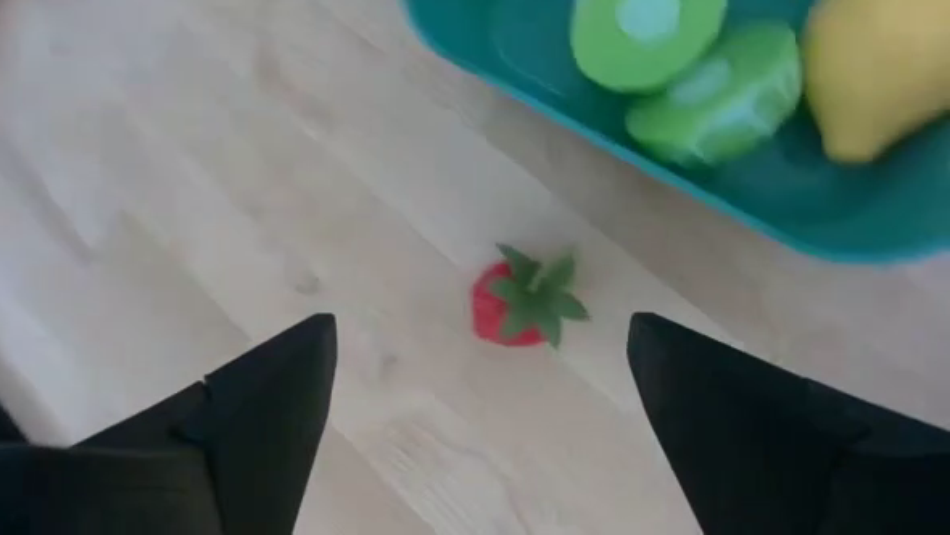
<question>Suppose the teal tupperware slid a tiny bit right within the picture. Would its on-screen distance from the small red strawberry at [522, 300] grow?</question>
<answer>Yes</answer>
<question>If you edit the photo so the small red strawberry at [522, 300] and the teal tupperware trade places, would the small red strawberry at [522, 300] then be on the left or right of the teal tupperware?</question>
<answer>Right</answer>
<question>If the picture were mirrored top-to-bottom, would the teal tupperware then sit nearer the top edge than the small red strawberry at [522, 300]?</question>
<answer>No</answer>
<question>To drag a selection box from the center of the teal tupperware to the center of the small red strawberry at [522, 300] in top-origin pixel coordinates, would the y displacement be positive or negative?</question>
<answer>Positive</answer>
